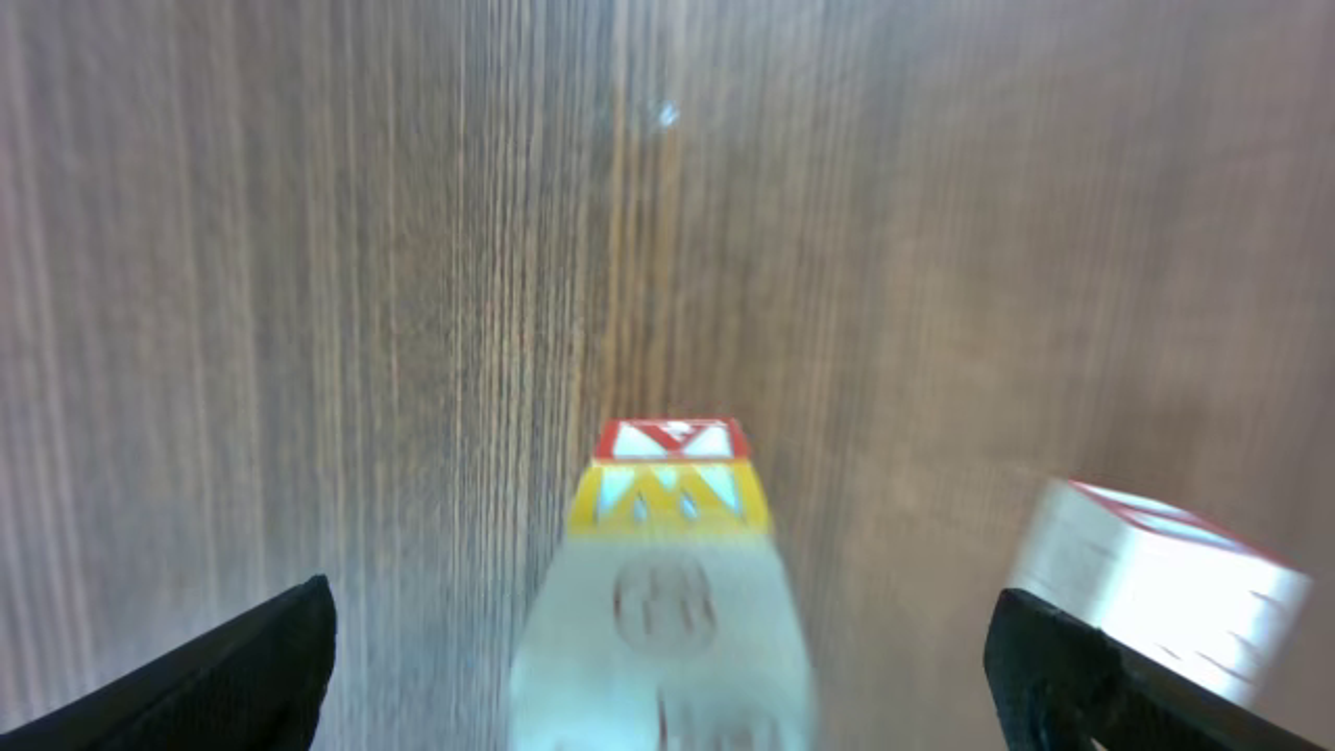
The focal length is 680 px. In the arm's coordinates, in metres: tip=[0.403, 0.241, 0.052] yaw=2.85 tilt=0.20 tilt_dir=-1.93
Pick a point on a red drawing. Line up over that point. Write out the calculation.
Red drawing: at (637, 439)
Where the gripper would land: (658, 461)
Gap right in the image ~ -0.004 m
Gap up in the image ~ 0.012 m
Image right, in the arm's axes = (cos(yaw), sin(yaw)) = (cos(2.85), sin(2.85)) = (-0.958, 0.287)
Image up, in the arm's axes = (-sin(yaw), cos(yaw)) = (-0.287, -0.958)
Move = gap right * image right + gap up * image up = -0.004 * (-0.958, 0.287) + 0.012 * (-0.287, -0.958) = (0.000, -0.013) m
New position = tip + move = (0.403, 0.241) + (0.000, -0.013) = (0.403, 0.228) m
Length of the move = sqrt(0.000**2 + (-0.013)**2) = 0.013 m
Lined up already (within 0.02 m)? 0.013 < 0.02, so yes
